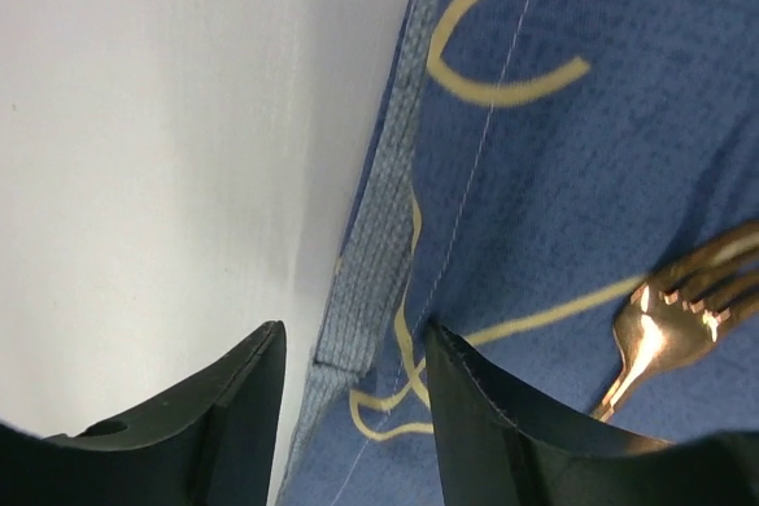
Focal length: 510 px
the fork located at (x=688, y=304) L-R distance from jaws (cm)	right: 8.0
